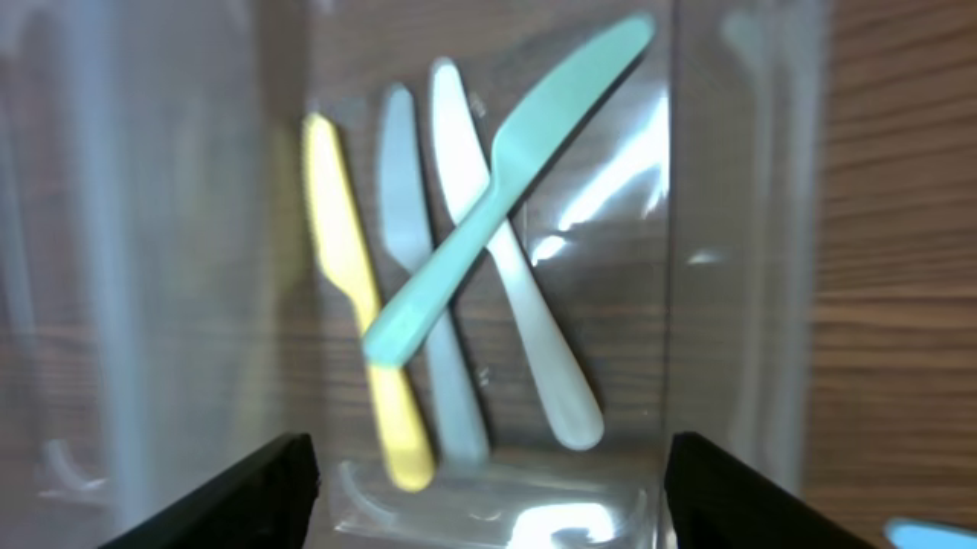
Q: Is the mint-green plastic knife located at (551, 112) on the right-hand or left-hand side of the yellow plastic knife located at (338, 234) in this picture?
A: right
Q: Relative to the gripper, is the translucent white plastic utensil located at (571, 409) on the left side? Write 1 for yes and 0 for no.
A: 0
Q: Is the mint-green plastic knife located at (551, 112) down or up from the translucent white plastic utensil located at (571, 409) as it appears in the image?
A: up
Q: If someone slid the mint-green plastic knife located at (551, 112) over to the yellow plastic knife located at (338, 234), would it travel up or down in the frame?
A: down
